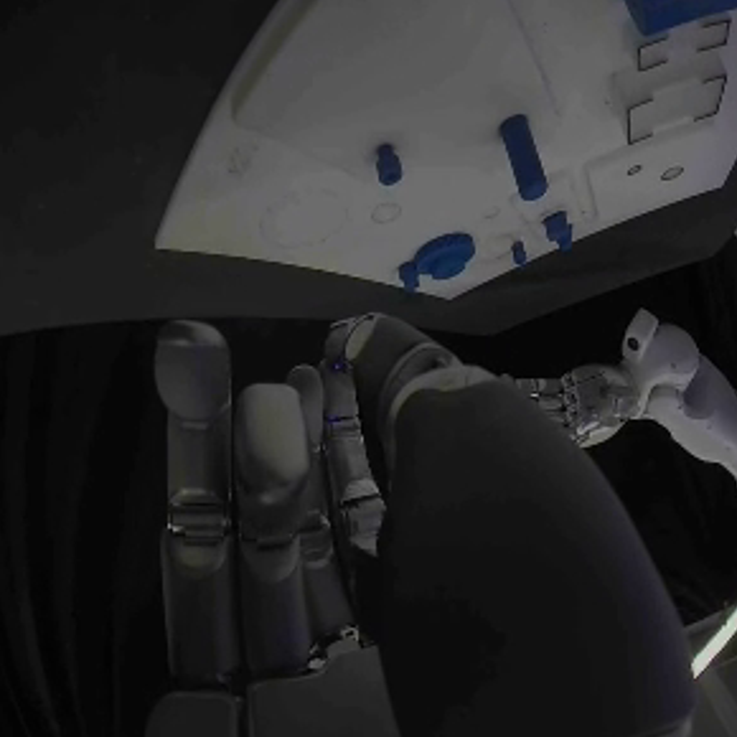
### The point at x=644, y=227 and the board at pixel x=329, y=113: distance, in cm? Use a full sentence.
As the crow flies, the point at x=644, y=227 to the board at pixel x=329, y=113 is 42.9 cm.

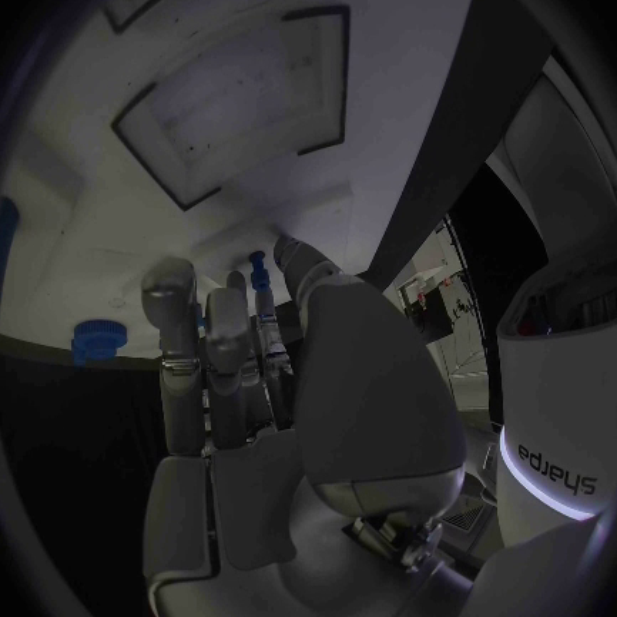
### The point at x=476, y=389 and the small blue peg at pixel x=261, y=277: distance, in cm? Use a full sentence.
As the crow flies, the point at x=476, y=389 to the small blue peg at pixel x=261, y=277 is 458.2 cm.

